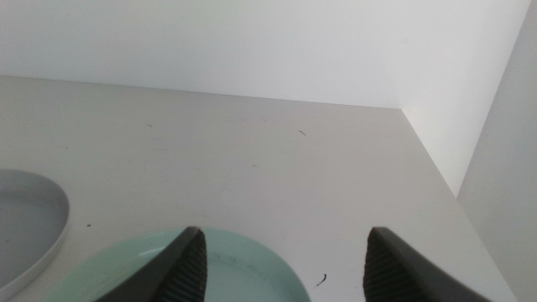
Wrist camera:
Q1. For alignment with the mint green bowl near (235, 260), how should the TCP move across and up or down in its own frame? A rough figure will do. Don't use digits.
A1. four centimetres to the left, thirteen centimetres down

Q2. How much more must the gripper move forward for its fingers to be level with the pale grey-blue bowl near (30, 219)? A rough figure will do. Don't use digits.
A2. twenty-one centimetres

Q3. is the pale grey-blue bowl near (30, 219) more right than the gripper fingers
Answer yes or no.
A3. no

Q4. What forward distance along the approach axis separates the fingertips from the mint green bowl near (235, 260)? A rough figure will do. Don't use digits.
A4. seventeen centimetres

